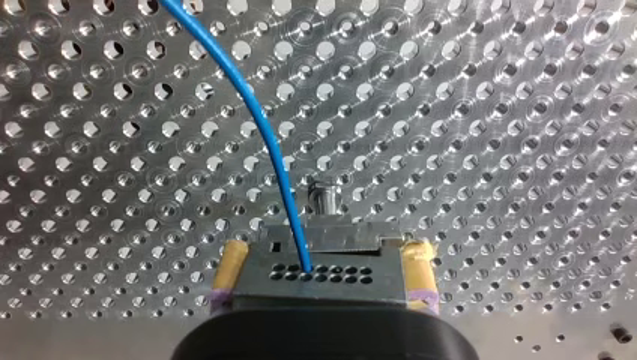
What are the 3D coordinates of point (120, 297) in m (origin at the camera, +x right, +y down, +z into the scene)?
(-0.128, 0.068, 0.292)

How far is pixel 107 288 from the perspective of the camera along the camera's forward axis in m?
0.289

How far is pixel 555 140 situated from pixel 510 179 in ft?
0.099

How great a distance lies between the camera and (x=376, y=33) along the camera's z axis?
213 mm

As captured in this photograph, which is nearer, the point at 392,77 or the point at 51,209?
the point at 392,77

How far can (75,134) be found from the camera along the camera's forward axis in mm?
236

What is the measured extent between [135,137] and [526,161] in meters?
0.209

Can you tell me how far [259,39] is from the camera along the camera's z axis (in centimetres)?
21.3

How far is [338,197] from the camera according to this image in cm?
25.6

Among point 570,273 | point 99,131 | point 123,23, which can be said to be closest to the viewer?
point 123,23

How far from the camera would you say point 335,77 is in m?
0.223

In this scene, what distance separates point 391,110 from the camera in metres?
0.231

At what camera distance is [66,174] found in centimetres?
24.8

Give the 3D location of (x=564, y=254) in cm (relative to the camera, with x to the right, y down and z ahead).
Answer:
(15.0, 3.8, 27.9)

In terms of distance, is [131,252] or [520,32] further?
[131,252]

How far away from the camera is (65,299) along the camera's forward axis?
0.293 meters

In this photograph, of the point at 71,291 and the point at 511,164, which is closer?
the point at 511,164

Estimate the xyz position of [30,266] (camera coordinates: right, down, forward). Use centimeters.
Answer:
(-17.8, 4.5, 27.9)

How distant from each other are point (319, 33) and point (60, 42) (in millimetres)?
121

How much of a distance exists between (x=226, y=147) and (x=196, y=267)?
8.5 cm

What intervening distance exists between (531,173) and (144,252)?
229 millimetres

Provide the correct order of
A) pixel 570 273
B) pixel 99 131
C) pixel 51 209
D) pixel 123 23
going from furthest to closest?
pixel 570 273
pixel 51 209
pixel 99 131
pixel 123 23

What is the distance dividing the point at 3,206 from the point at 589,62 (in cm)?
32.0
